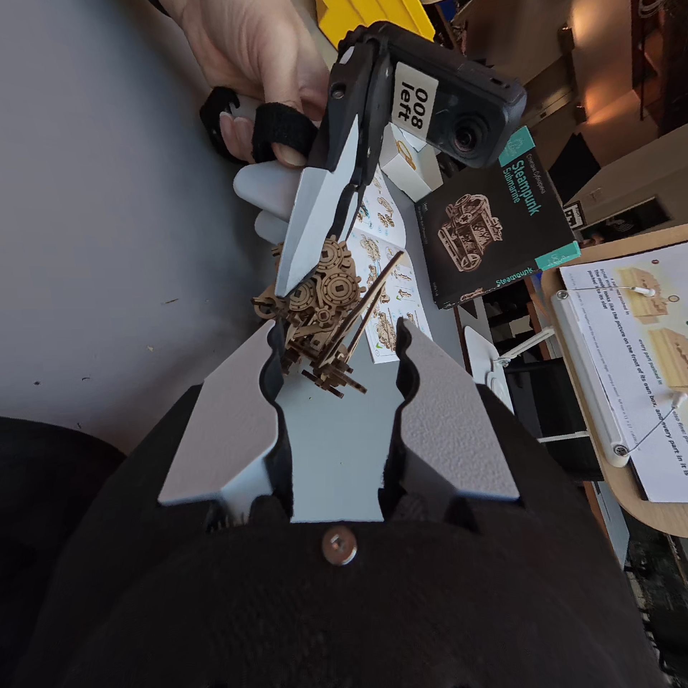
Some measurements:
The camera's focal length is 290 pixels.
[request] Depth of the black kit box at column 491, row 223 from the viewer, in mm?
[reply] 383 millimeters
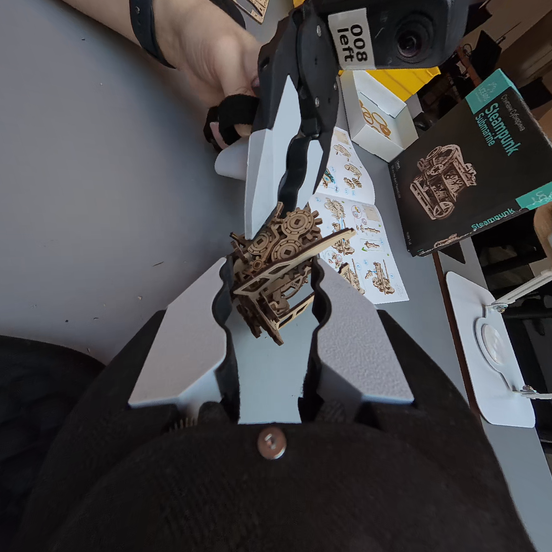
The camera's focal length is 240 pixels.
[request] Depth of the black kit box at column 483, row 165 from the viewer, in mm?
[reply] 301 millimeters
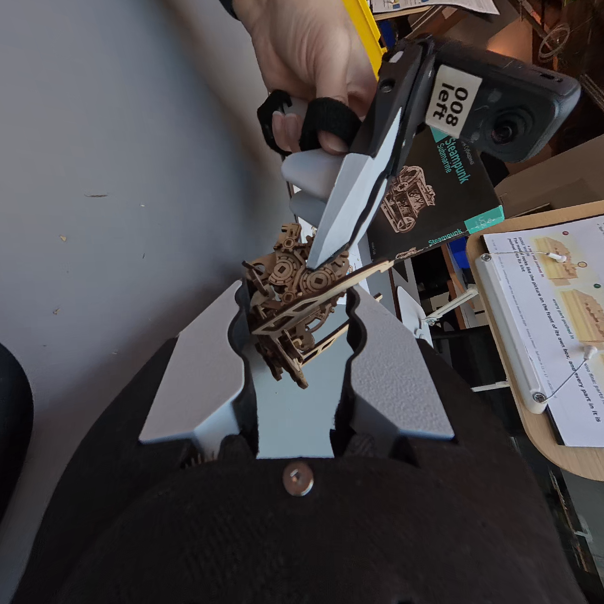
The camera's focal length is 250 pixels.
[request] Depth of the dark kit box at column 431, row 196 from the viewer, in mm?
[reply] 364 millimeters
